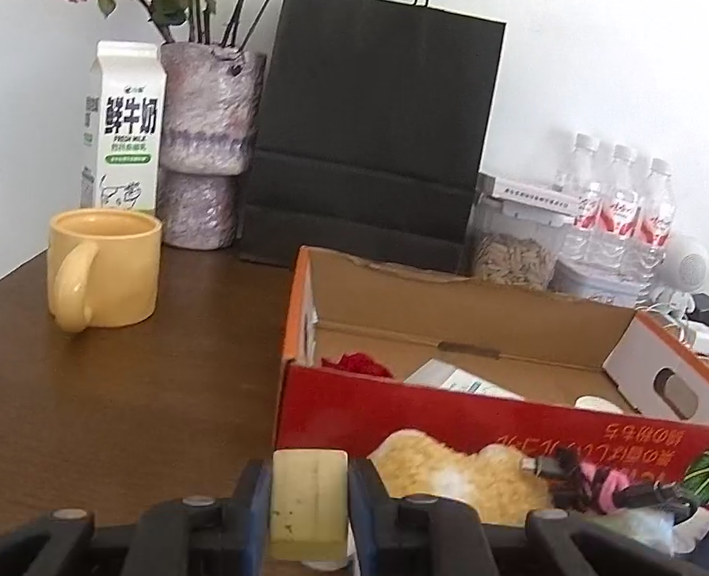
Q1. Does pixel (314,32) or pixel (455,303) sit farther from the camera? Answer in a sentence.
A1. Between pixel (314,32) and pixel (455,303), the more distant from the lens is pixel (314,32).

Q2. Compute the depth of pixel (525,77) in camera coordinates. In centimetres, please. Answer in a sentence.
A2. Pixel (525,77) lies at roughly 73.7 centimeters from the camera.

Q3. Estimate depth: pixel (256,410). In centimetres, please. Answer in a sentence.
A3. The estimated depth of pixel (256,410) from the camera is 37.5 centimeters.

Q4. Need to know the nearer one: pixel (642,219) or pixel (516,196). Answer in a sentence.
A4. Of pixel (642,219) and pixel (516,196), nearest the camera position is pixel (516,196).

